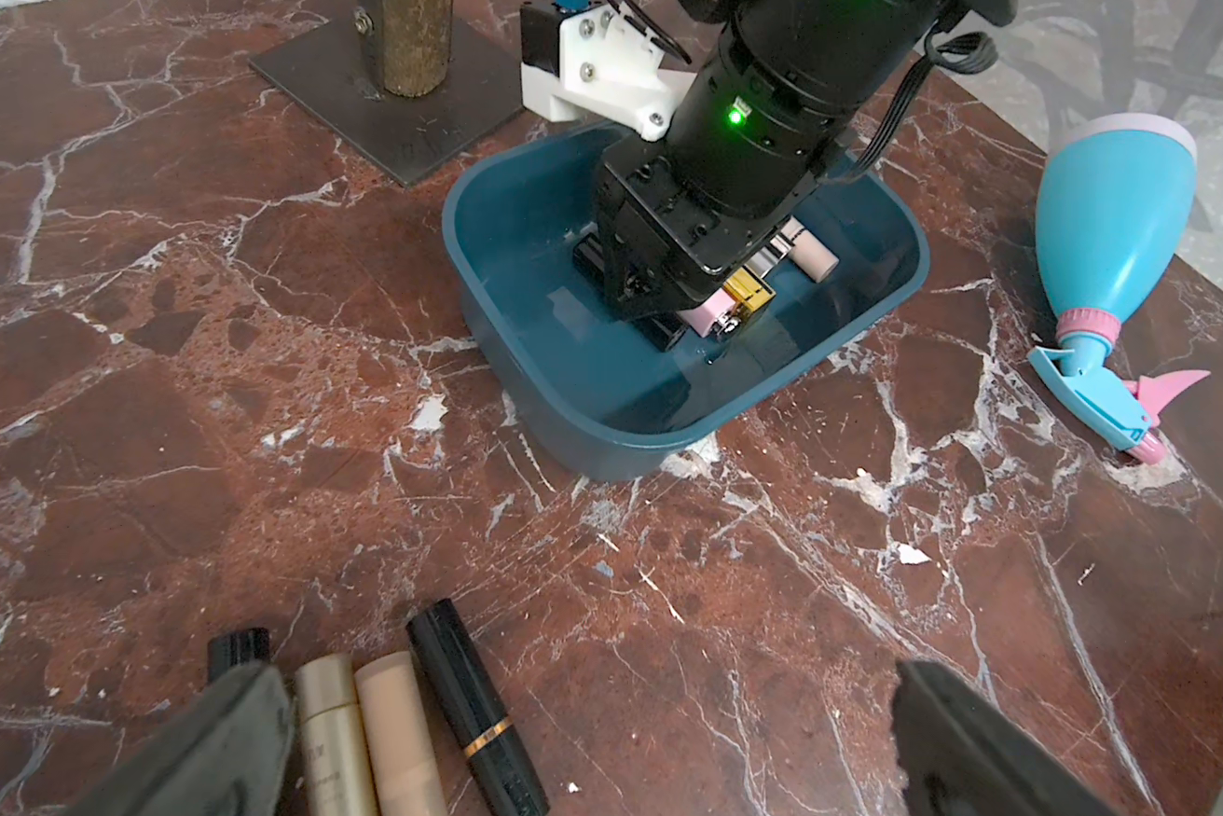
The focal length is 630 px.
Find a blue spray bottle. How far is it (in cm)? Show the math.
Location: (1119, 179)
Edges: (1105, 117), (1124, 451)
Size in pixels = √((1124 − 1105)² + (451 − 117)²) = 335 px
Actual size ≈ 21.3 cm
Depth = focal length × actual size ÷ size in pixels = 630 × 21.3 ÷ 335 = 40.1 cm
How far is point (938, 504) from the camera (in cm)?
33.4
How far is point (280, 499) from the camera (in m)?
0.271
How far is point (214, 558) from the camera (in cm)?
25.3
